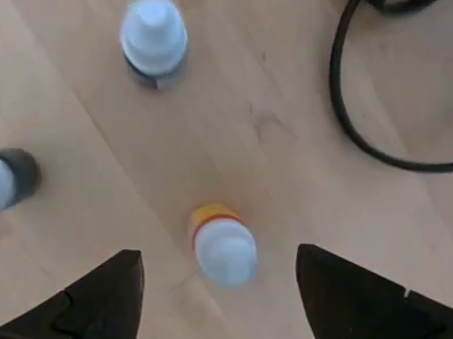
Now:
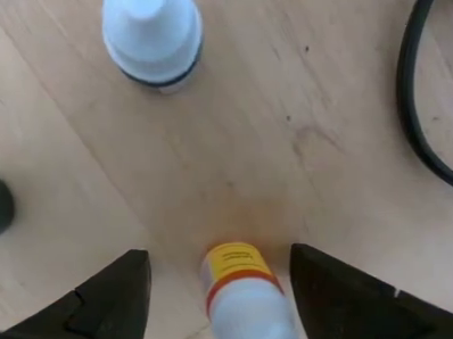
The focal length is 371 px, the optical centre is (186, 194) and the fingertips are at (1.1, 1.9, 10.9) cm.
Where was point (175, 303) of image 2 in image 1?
[168, 256]
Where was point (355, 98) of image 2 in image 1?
[300, 94]
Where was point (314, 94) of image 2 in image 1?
[270, 91]
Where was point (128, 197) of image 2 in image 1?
[128, 171]
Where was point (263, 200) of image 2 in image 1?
[234, 173]
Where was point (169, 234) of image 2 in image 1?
[161, 202]
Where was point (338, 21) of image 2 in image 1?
[287, 38]
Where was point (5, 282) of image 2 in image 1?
[29, 241]
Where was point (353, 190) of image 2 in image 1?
[302, 165]
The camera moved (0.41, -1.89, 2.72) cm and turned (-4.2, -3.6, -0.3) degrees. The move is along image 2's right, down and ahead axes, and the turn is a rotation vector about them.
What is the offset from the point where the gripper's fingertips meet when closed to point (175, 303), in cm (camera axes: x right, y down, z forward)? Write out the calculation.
In image 1: (168, 256)
Lens distortion: small
Corrected for the turn = (168, 256) rotated by (4.2, 3.6, 0.3) degrees = (191, 228)
Disparity in y = 228 − 303 = -75 px
Pixels from centre = 228 − 194 = 34 px
Depth = (focal length × move down − pixels from centre × move ahead) ÷ disparity = (371 × (-1.89) − 34 × 2.72) ÷ (-75) = (-701.19 − 92.48) ÷ (-75) = -793.67 ÷ (-75) = 10.6 cm
Right of the camera = (x − centre x) × depth ÷ focal length = (175 − 186) × 10.6 ÷ 371 = -0.3 cm
Down from the camera = (y − centre y) × depth ÷ focal length = (303 − 194) × 10.6 ÷ 371 = 3.1 cm
Offset = (right, down, depth) − fingertips = (-0.3, 3.1, 10.6) − (1.1, 1.9, 10.9) = (-1.4, 1.2, -0.3) cm
Between the fingers? maybe
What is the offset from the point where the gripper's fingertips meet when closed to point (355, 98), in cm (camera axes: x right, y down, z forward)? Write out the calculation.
In image 1: (300, 94)
Lens distortion: small
Corrected for the turn = (300, 94) rotated by (4.2, 3.6, 0.3) degrees = (330, 62)
Disparity in y = 62 − 98 = -36 px
Pixels from centre = 62 − 194 = -132 px
Depth = (focal length × move down − pixels from centre × move ahead) ÷ disparity = (371 × (-1.89) − (-132) × 2.72) ÷ (-36) = (-701.19 − (-359.04)) ÷ (-36) = -342.15 ÷ (-36) = 9.5 cm
Right of the camera = (x − centre x) × depth ÷ focal length = (355 − 186) × 9.5 ÷ 371 = 4.3 cm
Down from the camera = (y − centre y) × depth ÷ focal length = (98 − 194) × 9.5 ÷ 371 = -2.5 cm
Offset = (right, down, depth) − fingertips = (4.3, -2.5, 9.5) − (1.1, 1.9, 10.9) = (3.2, -4.4, -1.4) cm
Between the fingers? no
